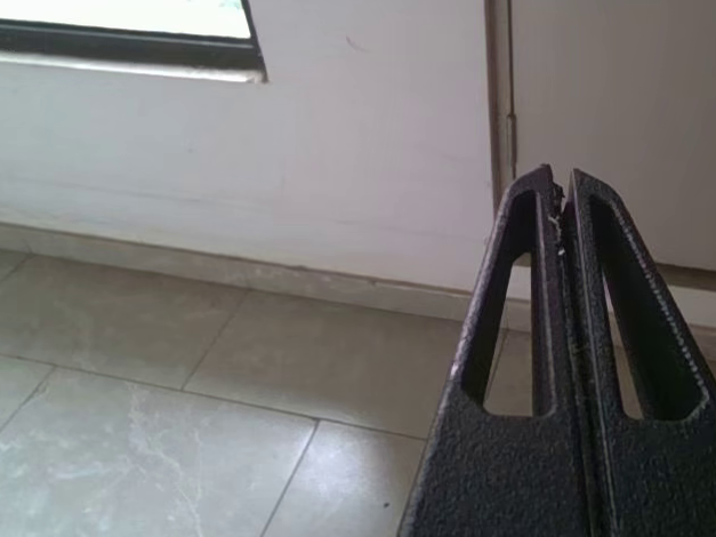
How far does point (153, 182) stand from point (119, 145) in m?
0.096

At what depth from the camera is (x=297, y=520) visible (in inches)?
50.94

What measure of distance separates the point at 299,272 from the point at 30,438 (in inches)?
22.68

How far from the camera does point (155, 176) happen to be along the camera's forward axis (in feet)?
5.224

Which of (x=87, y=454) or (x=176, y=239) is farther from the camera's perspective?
(x=176, y=239)

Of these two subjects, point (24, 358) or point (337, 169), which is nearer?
point (337, 169)

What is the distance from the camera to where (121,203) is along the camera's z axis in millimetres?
1690

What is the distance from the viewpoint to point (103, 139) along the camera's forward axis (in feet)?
5.163

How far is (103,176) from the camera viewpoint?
165.2 cm

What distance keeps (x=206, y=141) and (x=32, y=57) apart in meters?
0.357

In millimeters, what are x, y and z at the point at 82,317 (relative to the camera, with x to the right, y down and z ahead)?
(-579, 100, 1732)

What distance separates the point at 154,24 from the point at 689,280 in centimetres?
108.2

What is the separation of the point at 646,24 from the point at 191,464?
1.072 m

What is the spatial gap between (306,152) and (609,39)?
23.27 inches

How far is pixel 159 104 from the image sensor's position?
4.752ft

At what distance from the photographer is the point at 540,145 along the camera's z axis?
1230 mm

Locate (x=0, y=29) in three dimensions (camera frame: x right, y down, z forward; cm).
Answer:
(-67.8, -46.6, 154.6)

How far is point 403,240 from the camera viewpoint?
1.458 m

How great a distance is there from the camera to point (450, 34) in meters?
1.125

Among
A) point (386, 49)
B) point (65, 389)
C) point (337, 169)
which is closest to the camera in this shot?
point (386, 49)

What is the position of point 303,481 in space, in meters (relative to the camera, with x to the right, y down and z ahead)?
(-0.089, 0.366, 1.344)

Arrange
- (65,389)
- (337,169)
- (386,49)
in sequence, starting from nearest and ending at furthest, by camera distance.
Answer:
1. (386,49)
2. (337,169)
3. (65,389)

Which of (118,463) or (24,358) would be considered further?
(24,358)
